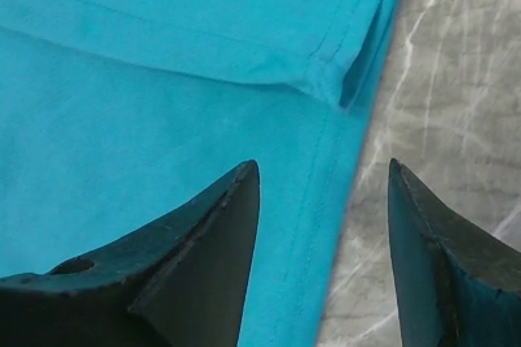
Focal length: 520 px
forward gap from fingertips along the gripper's axis to the cloth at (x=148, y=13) ... 0.080 metres
the cloth horizontal side vs hand ... left
